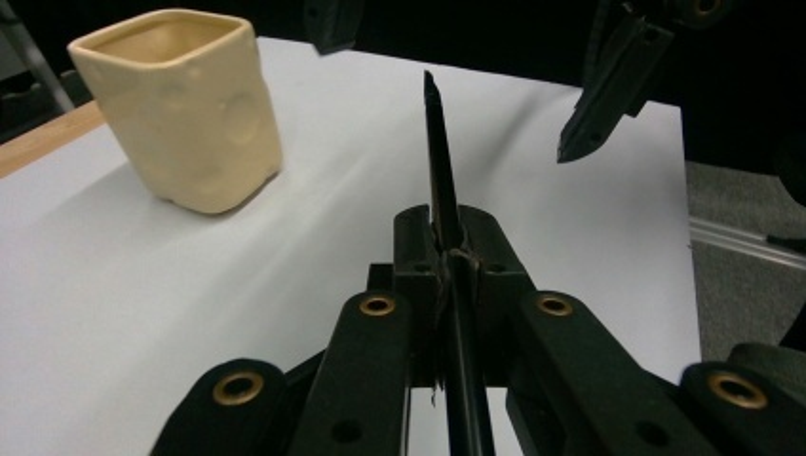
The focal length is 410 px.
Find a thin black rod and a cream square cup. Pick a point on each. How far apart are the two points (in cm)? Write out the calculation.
Thin black rod: pixel (466, 394), depth ~ 6.9 cm
Cream square cup: pixel (166, 65), depth ~ 21.5 cm
Offset across the image ~ 17.6 cm
Depth offset = 21.5 - 6.9 = 14.6 cm
Straight-line distance = sqrt(offset across the image**2 + depth offset**2) = sqrt(17.6**2 + 14.6**2) = 22.9 cm
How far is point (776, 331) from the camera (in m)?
0.94
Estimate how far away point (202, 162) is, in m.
0.26
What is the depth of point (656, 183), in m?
0.32
